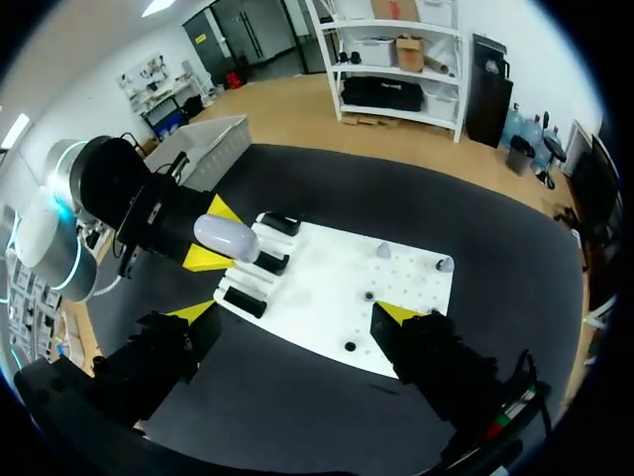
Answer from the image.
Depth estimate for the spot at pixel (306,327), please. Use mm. I'd estimate 226 mm.
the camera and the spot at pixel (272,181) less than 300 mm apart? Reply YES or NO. NO.
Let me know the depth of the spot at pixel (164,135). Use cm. Roughly 280.9 cm.
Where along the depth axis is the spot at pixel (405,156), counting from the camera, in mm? It's roughly 1378 mm from the lens.
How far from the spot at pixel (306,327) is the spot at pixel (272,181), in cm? Close to 26.9 cm.
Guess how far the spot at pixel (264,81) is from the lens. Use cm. It's 335.2 cm away.
